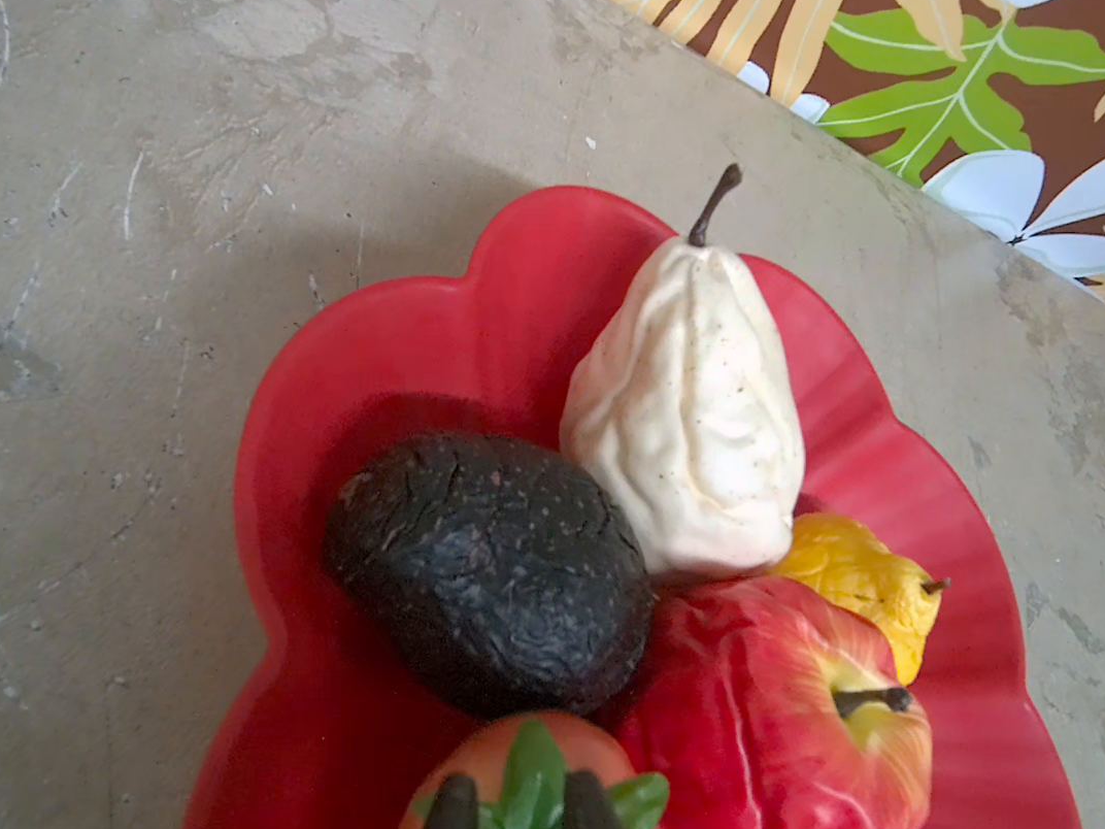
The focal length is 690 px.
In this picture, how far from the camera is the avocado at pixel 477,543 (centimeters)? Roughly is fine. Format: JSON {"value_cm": 14}
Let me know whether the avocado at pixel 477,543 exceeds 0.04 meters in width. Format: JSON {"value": true}
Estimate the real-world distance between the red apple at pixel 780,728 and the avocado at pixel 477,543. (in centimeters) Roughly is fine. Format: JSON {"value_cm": 7}
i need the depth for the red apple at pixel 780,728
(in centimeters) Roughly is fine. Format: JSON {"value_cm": 14}
